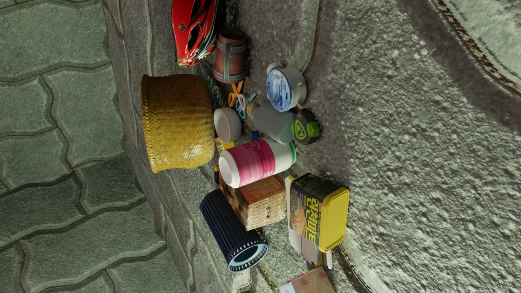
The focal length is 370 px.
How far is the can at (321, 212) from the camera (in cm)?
76.1
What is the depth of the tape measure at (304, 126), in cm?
76.5
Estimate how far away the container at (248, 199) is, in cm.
100.3
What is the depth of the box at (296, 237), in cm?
90.2
